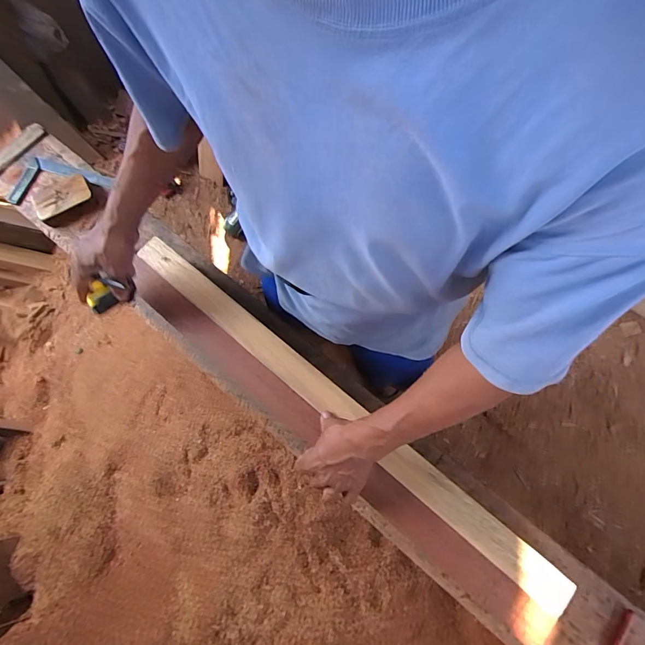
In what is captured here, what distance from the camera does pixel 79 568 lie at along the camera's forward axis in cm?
71.3

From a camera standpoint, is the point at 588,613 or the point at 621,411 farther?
the point at 621,411

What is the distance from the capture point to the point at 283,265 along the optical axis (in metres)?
0.43

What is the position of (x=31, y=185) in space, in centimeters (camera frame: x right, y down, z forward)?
(-68.1, -32.0, 89.6)

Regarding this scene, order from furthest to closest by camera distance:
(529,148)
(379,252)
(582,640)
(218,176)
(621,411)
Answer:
(218,176)
(621,411)
(582,640)
(379,252)
(529,148)

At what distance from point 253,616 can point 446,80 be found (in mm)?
833

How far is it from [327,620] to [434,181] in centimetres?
73.6

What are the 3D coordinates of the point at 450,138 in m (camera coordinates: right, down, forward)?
(0.066, -0.095, 0.198)

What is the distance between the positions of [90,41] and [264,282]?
1572 millimetres

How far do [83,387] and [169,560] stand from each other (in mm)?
487

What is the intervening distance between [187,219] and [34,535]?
1.07m

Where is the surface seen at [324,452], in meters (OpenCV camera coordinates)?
(0.003, 0.174, 0.512)

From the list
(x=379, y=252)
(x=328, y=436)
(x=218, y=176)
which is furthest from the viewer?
(x=218, y=176)

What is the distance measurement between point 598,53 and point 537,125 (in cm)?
3.2

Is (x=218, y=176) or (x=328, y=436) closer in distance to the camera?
(x=328, y=436)

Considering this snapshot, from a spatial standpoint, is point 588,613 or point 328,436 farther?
point 588,613

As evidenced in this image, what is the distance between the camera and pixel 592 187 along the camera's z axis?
0.572 feet

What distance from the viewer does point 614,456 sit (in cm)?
124.5

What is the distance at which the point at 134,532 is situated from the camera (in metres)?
0.78

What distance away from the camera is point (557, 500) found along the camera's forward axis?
1.22 m

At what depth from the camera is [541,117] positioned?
170 mm

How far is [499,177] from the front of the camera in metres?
0.20

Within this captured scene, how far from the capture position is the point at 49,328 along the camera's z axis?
1160mm
